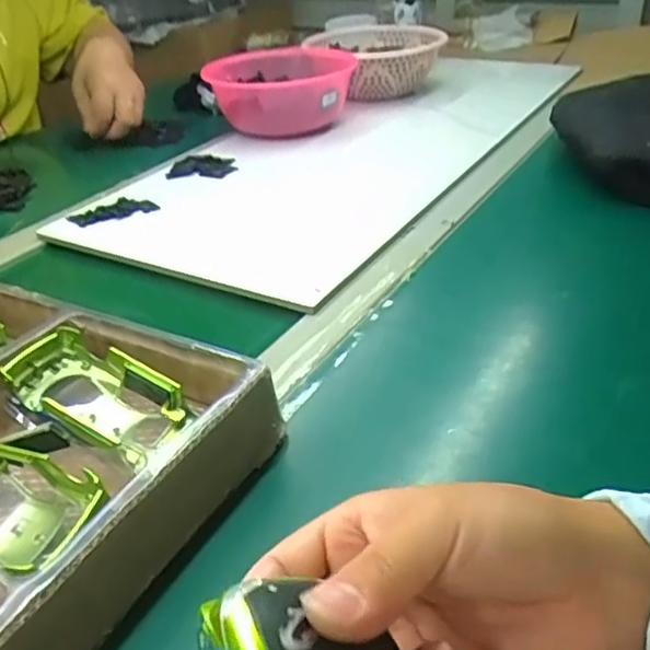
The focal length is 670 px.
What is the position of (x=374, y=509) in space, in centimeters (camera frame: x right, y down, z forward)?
(1.6, 6.0, 22.0)

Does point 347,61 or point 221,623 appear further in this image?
point 347,61

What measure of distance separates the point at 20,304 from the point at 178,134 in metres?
0.455

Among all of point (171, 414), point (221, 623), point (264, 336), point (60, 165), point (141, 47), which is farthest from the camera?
point (141, 47)

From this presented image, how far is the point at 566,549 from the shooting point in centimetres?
20.5

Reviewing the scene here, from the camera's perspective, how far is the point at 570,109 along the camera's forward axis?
2.303ft

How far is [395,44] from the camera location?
1.026 m

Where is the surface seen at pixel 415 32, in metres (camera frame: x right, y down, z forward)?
(0.128, -0.415, 0.955)

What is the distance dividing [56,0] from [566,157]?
72.1cm

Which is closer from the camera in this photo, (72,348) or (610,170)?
(72,348)

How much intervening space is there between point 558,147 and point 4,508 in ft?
1.980

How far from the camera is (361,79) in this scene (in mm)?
892

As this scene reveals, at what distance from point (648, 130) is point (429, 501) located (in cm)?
60.4

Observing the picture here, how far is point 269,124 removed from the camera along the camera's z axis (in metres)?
0.844

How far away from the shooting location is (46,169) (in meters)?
1.002

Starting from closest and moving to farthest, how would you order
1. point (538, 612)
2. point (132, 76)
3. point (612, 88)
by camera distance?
1. point (538, 612)
2. point (612, 88)
3. point (132, 76)

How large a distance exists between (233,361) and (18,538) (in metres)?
0.140

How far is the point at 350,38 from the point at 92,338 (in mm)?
818

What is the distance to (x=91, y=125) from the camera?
84.0cm

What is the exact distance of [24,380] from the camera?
1.317ft

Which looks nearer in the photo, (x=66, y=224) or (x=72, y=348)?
(x=72, y=348)

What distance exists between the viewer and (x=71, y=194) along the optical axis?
3.348 feet

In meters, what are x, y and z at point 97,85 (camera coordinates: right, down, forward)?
(-0.274, -0.289, 0.814)
